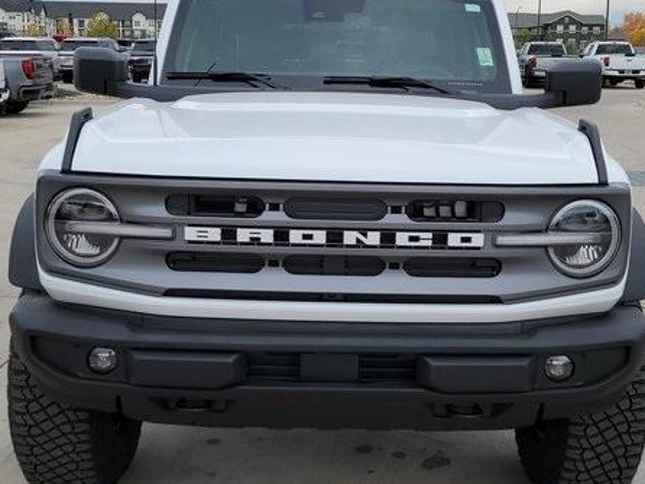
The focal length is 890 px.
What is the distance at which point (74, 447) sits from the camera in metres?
3.00

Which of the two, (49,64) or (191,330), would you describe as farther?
(49,64)

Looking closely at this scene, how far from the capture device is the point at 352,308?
8.19 feet

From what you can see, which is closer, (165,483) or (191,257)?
(191,257)

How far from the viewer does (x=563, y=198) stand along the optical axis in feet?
8.37

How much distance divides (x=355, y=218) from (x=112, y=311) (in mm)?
736

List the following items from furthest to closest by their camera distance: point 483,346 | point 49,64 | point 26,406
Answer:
point 49,64
point 26,406
point 483,346

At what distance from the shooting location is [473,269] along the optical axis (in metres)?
2.59

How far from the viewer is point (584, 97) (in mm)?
3860

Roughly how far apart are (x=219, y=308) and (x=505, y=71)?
6.86ft

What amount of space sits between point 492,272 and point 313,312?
1.76 ft

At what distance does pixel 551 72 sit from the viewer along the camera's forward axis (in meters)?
3.82

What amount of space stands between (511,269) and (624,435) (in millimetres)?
848

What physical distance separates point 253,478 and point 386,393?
113 cm

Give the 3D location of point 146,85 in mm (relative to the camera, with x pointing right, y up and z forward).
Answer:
(-753, 670, 3835)

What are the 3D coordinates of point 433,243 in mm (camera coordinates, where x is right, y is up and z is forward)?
(314, -4, 2533)

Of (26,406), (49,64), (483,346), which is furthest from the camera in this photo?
(49,64)

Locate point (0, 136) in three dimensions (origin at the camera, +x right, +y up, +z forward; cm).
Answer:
(-554, 182, 1542)

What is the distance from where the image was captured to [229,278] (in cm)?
253

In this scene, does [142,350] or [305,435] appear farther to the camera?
[305,435]

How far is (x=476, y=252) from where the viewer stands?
8.33 ft

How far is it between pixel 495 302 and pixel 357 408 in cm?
49

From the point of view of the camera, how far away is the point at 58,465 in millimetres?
3051
